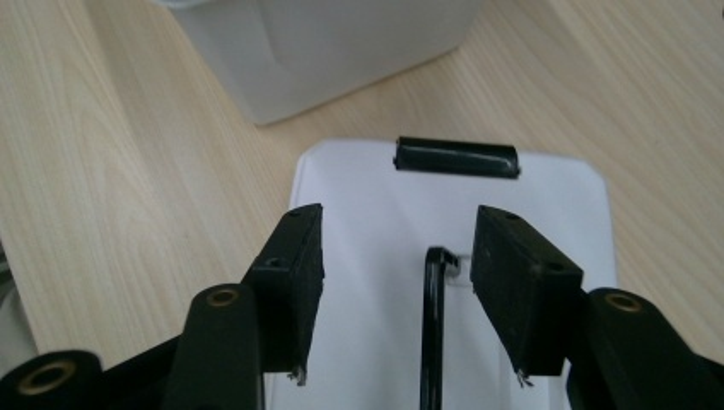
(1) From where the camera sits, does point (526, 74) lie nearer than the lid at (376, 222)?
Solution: No
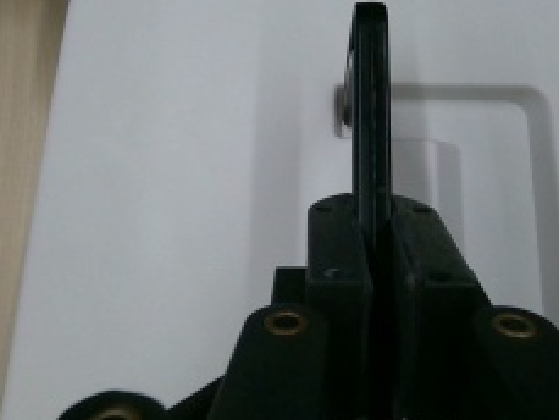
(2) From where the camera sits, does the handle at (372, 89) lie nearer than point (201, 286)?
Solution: Yes
